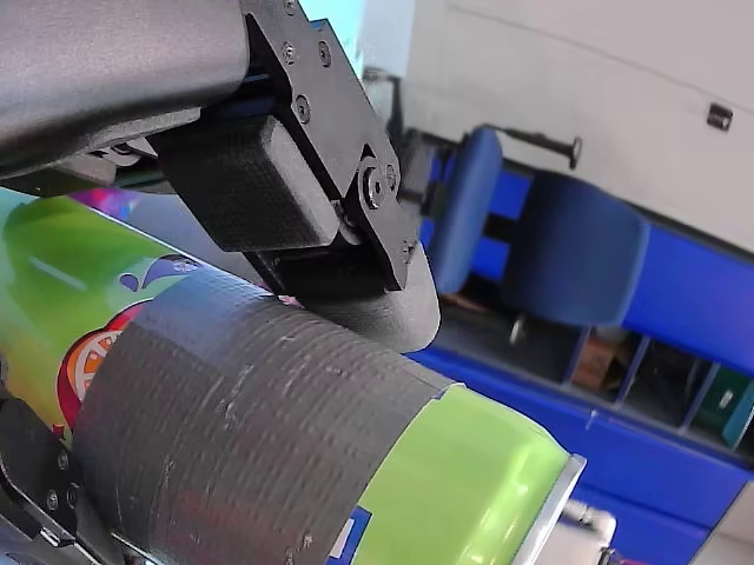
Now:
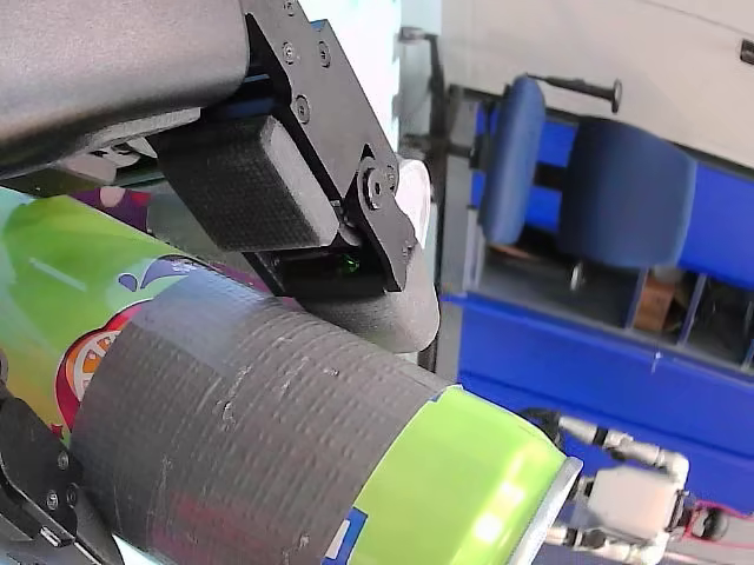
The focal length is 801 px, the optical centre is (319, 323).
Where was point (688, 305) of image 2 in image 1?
[629, 365]
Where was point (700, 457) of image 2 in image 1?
[629, 516]
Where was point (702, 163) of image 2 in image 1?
[656, 224]
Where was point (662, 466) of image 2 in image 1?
[588, 524]
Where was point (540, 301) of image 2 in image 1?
[478, 351]
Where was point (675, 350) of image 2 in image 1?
[612, 409]
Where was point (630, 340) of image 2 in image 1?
[567, 396]
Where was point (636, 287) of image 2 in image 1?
[577, 344]
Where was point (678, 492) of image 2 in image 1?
[602, 550]
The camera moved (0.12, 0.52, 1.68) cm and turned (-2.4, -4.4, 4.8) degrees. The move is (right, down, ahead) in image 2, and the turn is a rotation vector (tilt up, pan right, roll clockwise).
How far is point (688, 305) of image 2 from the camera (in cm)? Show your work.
Match in image 1: (629, 365)
Lens distortion: too large to triangulate
Estimated depth ~ 287.2 cm
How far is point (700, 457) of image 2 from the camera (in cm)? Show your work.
Match in image 1: (629, 516)
Lens distortion: too large to triangulate
Estimated depth ~ 287.9 cm
